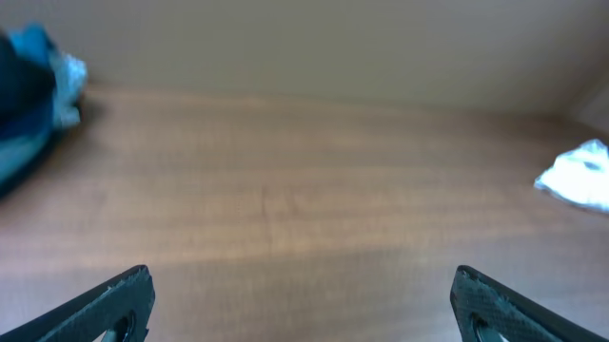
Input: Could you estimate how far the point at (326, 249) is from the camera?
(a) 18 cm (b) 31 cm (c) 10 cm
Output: b
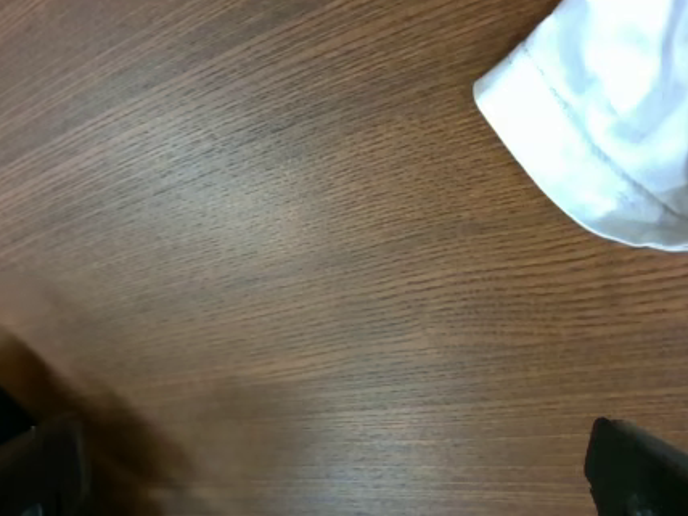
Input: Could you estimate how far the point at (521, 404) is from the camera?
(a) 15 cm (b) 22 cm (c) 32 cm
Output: b
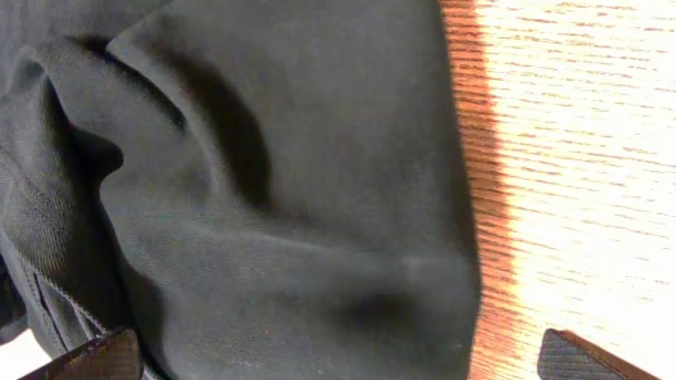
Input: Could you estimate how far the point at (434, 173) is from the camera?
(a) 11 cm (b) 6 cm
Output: a
